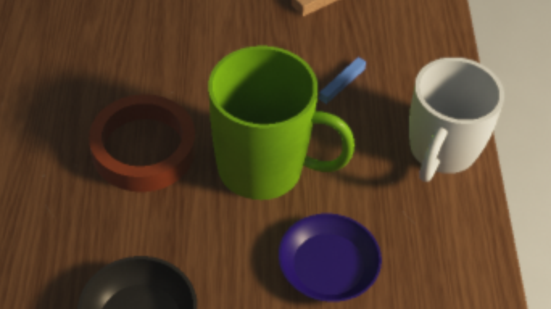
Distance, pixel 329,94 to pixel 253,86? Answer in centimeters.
10.3 centimeters
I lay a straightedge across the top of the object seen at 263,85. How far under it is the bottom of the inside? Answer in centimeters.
11.2 centimeters
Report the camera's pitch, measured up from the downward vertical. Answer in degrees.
38 degrees
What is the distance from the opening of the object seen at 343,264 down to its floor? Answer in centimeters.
1.2 centimeters
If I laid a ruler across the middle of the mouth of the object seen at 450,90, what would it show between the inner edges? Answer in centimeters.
7.1 centimeters
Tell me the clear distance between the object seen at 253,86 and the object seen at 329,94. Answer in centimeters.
6.2 centimeters
